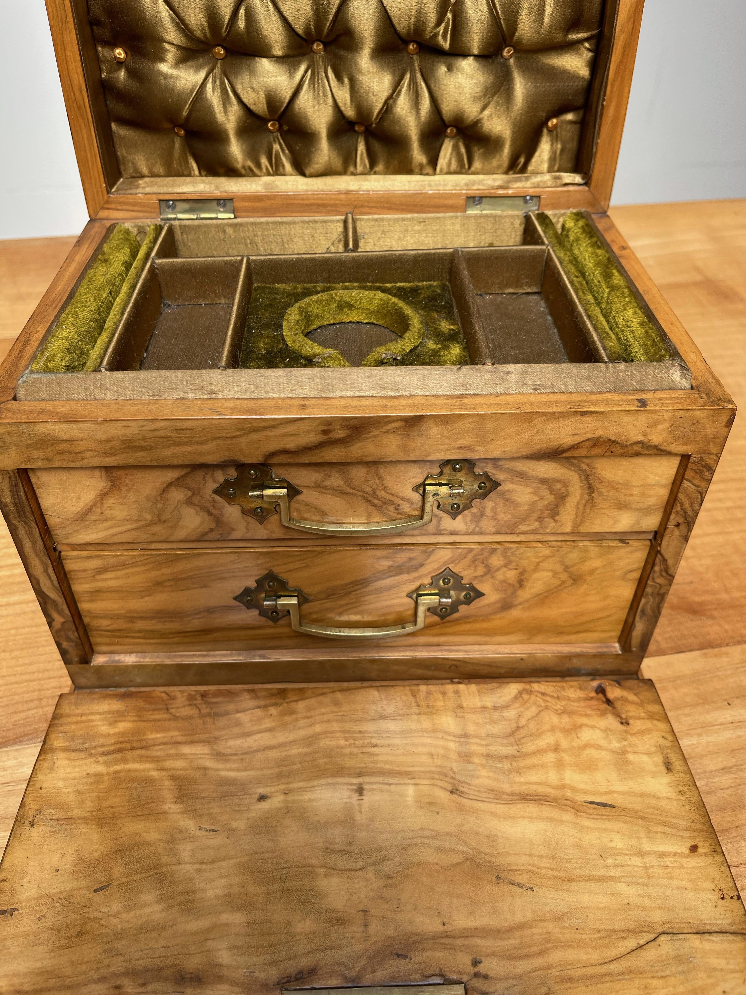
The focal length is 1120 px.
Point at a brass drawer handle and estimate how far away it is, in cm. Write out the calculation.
Pixel: (283, 491)
Opposite edges: (215, 493), (495, 489)
Size in the image = √((495 − 215)² + (493 − 489)²) = 280 px
Physical size ≈ 10.1 cm
Depth = focal length × physical size ÷ size in the image = 1120 × 10.1 ÷ 280 = 40.4 cm
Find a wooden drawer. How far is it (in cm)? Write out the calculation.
Pixel: (354, 501)
Opposite edges: (46, 506), (667, 490)
Size in the image = √((667 − 46)² + (506 − 490)²) = 621 px
Physical size ≈ 22.7 cm
Depth = focal length × physical size ÷ size in the image = 1120 × 22.7 ÷ 621 = 40.9 cm
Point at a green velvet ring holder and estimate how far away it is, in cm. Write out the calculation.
Pixel: (351, 314)
Opposite edges: (283, 324), (423, 324)
Size in the image = 423 − 283 = 140 px
Physical size ≈ 6.0 cm
Depth = focal length × physical size ÷ size in the image = 1120 × 6.0 ÷ 140 = 48.0 cm
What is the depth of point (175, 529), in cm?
41.4
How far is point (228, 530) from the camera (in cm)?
41.6
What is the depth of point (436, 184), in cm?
50.1
